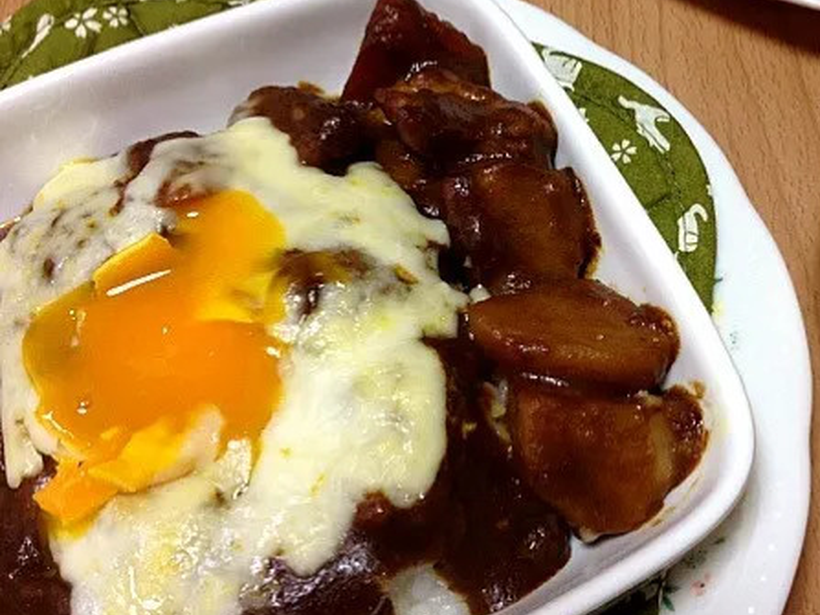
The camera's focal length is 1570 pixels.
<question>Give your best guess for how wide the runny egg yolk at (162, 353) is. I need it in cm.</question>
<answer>4.4 centimetres</answer>
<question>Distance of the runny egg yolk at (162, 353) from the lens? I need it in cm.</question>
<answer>29.5 centimetres</answer>
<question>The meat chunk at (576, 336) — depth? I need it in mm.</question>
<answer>314 millimetres</answer>
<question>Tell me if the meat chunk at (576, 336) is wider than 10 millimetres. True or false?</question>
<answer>true</answer>
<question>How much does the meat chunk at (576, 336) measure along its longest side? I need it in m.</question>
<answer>0.042 metres</answer>
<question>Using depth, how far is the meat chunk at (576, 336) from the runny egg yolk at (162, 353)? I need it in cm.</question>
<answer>8.0 centimetres</answer>
